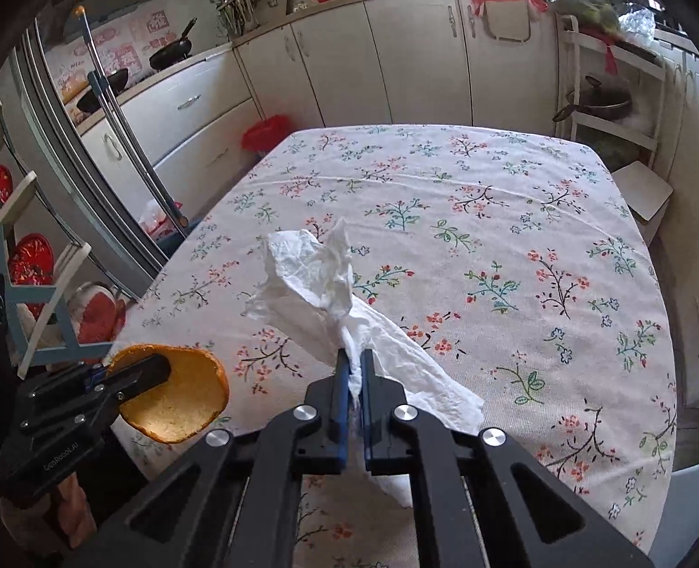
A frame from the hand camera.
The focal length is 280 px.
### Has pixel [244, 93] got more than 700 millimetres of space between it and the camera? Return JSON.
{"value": true}

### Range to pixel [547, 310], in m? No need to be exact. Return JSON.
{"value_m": 0.15}

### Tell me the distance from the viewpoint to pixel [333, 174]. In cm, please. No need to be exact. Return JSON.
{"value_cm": 31}

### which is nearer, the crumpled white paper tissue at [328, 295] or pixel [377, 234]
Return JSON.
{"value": "crumpled white paper tissue at [328, 295]"}

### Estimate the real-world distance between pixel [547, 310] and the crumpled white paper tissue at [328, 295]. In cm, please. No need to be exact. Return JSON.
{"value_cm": 14}

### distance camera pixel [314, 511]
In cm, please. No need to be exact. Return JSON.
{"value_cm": 11}

